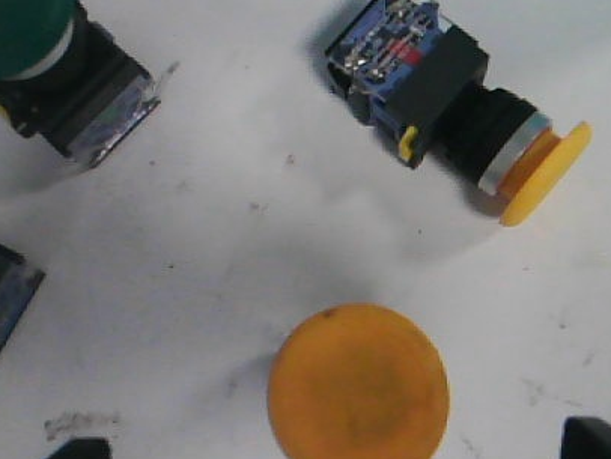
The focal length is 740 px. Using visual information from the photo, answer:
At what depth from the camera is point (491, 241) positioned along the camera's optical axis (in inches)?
9.29

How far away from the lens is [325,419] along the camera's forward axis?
154mm

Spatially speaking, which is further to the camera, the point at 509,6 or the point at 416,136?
the point at 509,6

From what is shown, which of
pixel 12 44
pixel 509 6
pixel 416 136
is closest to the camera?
pixel 12 44

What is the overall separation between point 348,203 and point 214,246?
0.045 m

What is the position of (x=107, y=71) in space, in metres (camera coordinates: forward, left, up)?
(0.207, 0.054, 0.043)

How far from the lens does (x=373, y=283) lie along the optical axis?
0.766ft

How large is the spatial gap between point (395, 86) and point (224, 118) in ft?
0.209

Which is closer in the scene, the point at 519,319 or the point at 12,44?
the point at 12,44

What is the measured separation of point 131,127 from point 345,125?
69 millimetres

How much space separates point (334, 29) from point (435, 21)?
0.043m

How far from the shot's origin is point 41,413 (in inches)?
8.85

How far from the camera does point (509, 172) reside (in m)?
0.205

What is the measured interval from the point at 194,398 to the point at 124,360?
24 mm

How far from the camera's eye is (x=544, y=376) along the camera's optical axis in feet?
0.748

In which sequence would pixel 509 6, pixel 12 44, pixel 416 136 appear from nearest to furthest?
pixel 12 44
pixel 416 136
pixel 509 6

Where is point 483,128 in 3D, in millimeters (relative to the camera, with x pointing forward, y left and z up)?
(206, -51, 29)

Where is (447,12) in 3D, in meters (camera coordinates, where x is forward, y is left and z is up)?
(0.247, -0.048, 0.073)

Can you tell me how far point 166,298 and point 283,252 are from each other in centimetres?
3.9

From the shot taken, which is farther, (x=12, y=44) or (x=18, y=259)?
(x=18, y=259)

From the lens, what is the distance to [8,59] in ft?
0.568

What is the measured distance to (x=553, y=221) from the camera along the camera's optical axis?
23.6 cm

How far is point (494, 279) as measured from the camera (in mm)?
234
